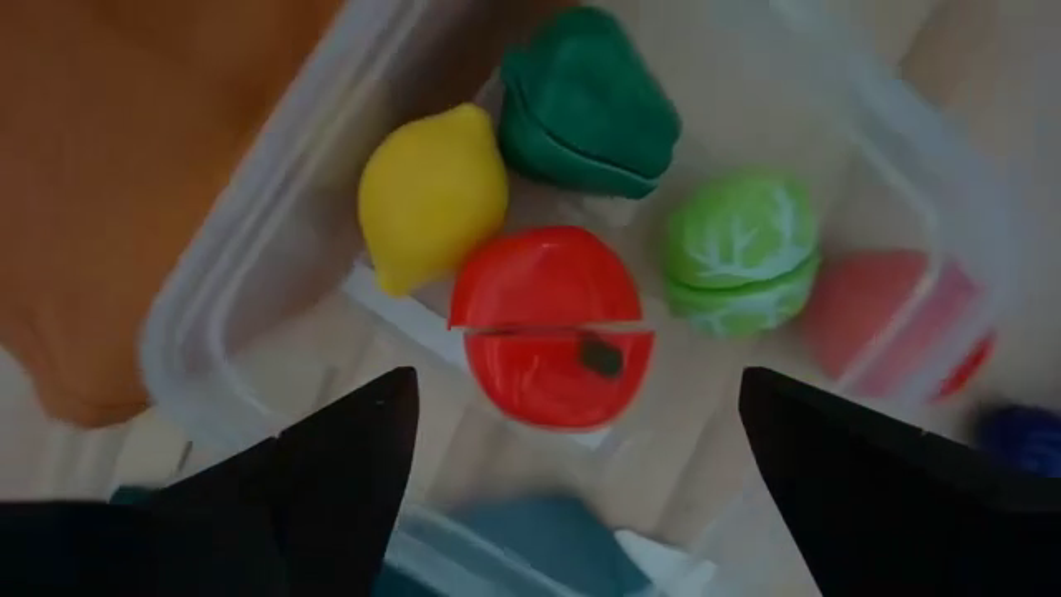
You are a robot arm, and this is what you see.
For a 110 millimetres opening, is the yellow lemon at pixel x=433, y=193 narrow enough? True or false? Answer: True
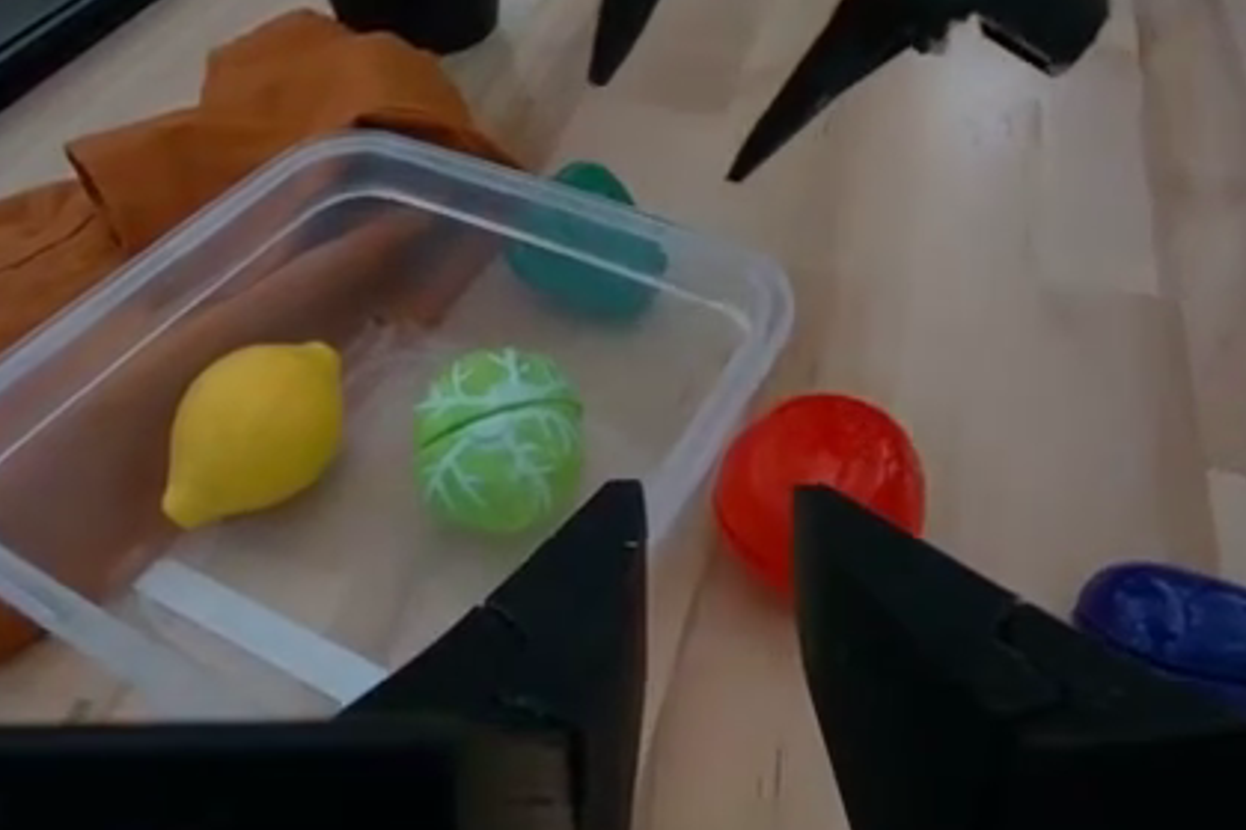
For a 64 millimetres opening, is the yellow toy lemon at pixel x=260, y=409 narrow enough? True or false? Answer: True
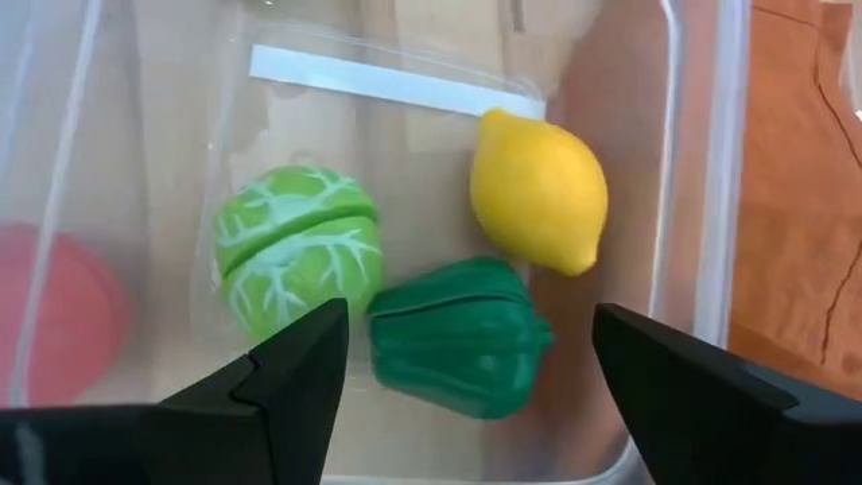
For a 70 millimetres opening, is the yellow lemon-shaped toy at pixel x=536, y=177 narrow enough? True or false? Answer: True
